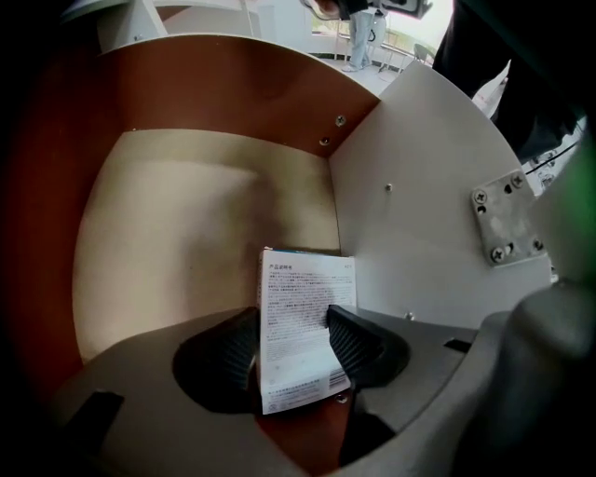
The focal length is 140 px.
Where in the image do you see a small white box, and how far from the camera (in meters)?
[303,326], 0.093 meters

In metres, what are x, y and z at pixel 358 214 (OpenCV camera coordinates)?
(0.057, -0.023, 0.125)

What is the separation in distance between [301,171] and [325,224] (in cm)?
6.3

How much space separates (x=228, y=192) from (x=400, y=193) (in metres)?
0.138

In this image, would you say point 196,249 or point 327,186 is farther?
point 327,186

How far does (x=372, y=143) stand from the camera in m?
0.108

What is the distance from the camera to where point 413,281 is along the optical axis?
0.257ft

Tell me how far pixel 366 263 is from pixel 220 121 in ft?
0.635

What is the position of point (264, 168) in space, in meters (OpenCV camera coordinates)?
(-0.032, -0.070, 0.127)

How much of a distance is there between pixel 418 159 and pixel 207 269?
173mm

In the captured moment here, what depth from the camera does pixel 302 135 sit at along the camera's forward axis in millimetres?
132

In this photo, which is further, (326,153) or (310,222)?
(326,153)

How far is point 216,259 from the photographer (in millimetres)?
96

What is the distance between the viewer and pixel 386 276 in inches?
3.83

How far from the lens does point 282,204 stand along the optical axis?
127 millimetres

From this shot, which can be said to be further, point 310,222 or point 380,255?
point 310,222

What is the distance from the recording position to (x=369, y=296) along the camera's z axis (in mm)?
107

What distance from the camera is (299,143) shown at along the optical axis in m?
0.142

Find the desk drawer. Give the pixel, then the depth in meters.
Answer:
(186, 214), 0.093 meters
